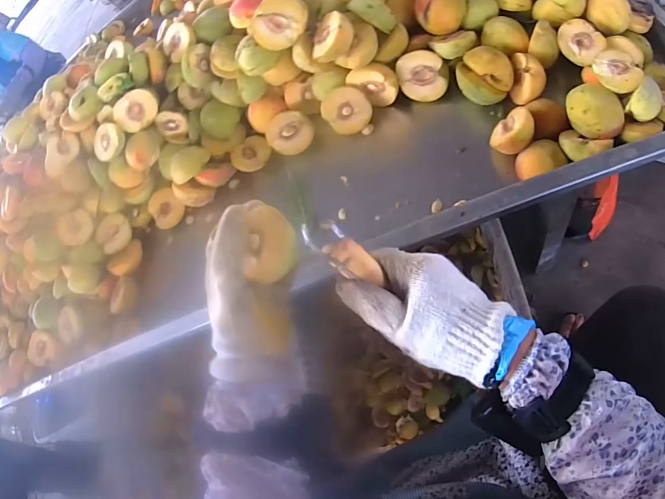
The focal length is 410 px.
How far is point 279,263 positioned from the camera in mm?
315

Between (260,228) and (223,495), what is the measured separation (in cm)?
21.4

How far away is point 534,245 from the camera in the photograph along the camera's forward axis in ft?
2.008

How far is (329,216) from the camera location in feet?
1.540

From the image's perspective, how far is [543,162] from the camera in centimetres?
36.7

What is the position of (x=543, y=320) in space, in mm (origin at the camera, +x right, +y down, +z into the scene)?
(377, 117, 654)

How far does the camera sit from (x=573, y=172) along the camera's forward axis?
0.327 metres

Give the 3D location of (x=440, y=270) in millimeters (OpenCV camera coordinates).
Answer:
(76, 14, 282)

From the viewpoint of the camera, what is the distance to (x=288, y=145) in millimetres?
502

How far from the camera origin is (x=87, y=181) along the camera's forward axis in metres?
0.542

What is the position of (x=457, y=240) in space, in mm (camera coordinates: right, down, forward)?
(208, -17, 666)

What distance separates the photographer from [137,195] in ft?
1.803

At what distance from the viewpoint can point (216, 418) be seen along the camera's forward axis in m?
0.291
